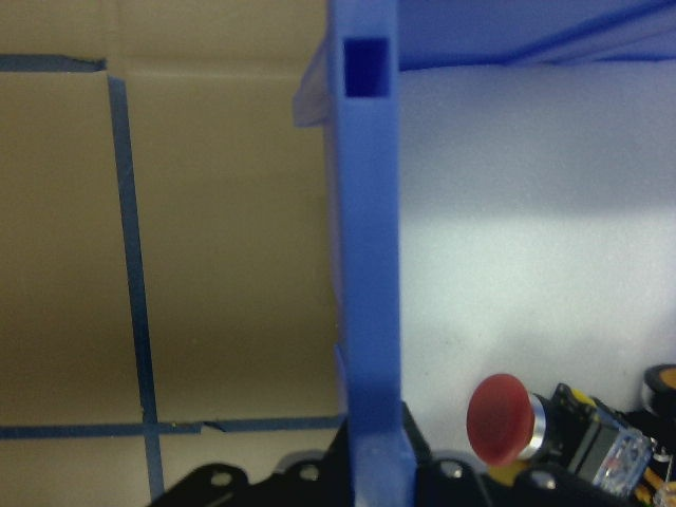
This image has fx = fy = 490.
What's the range from the camera to the red push-button near (501, 419)? 28.5 centimeters
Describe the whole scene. A blue plastic bin wall runs down the middle of the view, with the dark gripper at the bottom edge. To the left is a brown cardboard-like surface marked with strips of dark blue tape, and to the right is the bin's pale interior, with a few small mechanical or electrical parts in its lower corner.
Check the photo: how much farther is the surface at (226, 383) than the surface at (611, 481)? 7.6 centimeters
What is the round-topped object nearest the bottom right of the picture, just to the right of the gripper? It is a push-button with a red cap.
What's the distance from my viewpoint to the surface at (295, 279)? 32.5 centimeters
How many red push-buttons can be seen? There is one red push-button in view.
